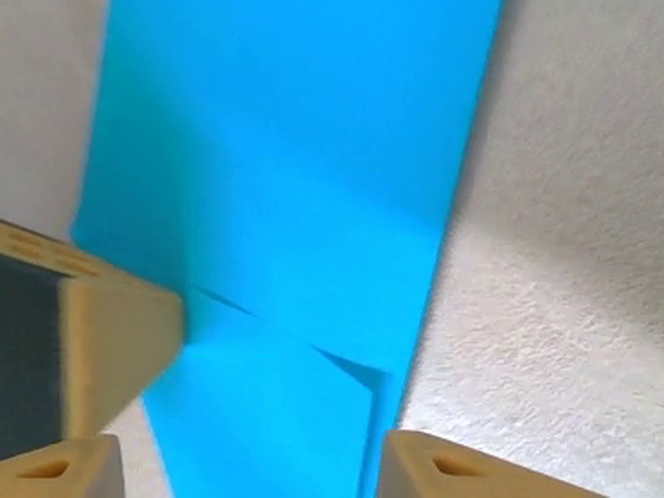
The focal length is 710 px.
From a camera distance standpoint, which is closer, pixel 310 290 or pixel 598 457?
pixel 598 457

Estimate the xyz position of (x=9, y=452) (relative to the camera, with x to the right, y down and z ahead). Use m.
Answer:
(-0.061, 0.039, 0.131)

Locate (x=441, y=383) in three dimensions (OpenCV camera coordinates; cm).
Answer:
(2.0, 2.5, 13.8)

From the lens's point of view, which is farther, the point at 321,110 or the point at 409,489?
the point at 321,110

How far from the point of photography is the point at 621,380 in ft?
0.40

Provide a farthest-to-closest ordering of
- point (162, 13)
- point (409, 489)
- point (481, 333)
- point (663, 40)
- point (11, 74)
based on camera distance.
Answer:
point (11, 74), point (162, 13), point (481, 333), point (663, 40), point (409, 489)

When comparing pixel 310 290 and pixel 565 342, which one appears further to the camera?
pixel 310 290

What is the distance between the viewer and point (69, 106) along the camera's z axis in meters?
0.18

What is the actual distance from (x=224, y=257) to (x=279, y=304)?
0.058 feet

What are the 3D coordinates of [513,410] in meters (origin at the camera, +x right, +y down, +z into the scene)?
(0.032, 0.028, 0.131)

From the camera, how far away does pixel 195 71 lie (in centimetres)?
15.8

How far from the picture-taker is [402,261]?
0.14 metres

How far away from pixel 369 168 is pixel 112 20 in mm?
80

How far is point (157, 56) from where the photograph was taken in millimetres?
163

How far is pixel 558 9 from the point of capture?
0.12 m

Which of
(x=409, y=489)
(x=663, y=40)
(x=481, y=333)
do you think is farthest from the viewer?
(x=481, y=333)

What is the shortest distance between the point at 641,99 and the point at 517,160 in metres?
0.02

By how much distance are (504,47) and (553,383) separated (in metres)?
0.06

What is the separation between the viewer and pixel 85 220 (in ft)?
0.60

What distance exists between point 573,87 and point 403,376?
61 millimetres

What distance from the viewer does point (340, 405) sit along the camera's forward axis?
149mm

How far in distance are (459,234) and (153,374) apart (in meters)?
0.07

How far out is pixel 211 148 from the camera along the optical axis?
0.519 feet
